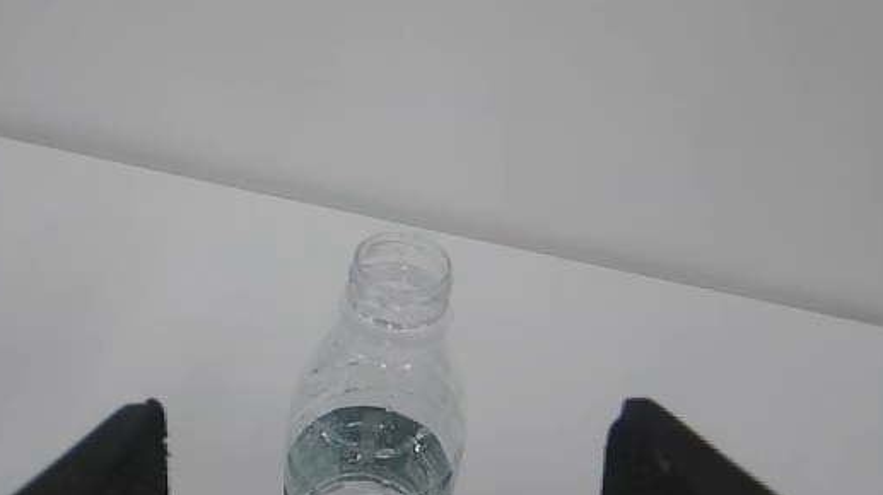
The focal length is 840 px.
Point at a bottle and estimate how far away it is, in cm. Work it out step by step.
Position in the image: (373, 473)
Endpoints: (289, 435), (462, 453)
Size in the image = √((462 − 289)² + (453 − 435)²) = 174 px
Physical size ≈ 5.9 cm
Distance from the camera = focal length × physical size ÷ size in the image = 840 × 5.9 ÷ 174 = 28.5 cm
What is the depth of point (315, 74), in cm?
54.9
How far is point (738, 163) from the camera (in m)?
0.526
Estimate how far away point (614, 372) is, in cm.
47.6
